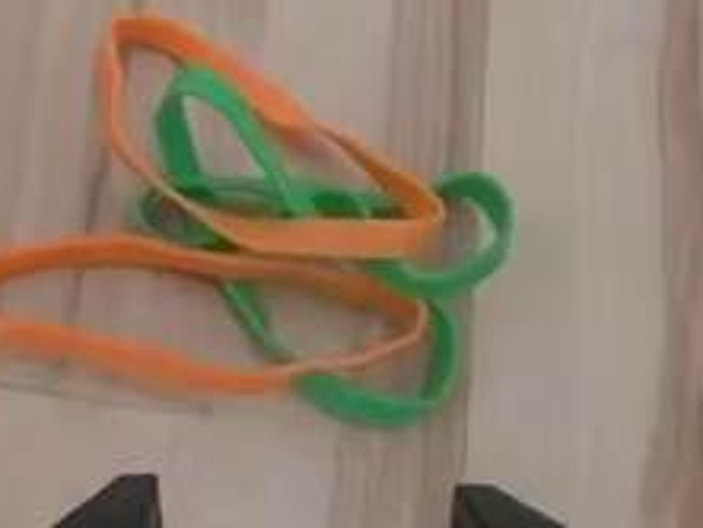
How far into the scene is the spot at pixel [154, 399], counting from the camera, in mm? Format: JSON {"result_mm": 175}
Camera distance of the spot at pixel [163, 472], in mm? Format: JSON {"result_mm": 171}
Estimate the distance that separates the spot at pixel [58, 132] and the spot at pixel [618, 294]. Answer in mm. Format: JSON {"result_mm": 111}
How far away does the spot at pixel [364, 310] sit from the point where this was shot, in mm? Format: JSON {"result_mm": 191}
